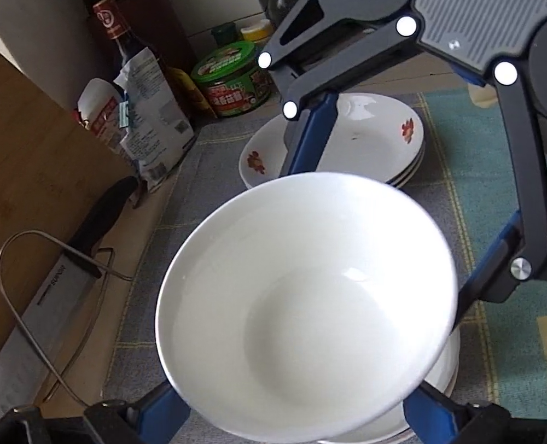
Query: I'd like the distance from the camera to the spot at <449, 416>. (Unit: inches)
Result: 3.8
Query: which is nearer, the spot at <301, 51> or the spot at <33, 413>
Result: spot at <33, 413>
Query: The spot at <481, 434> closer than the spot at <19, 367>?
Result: Yes
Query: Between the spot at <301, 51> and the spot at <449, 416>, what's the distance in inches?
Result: 5.8
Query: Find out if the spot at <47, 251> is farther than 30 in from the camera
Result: No
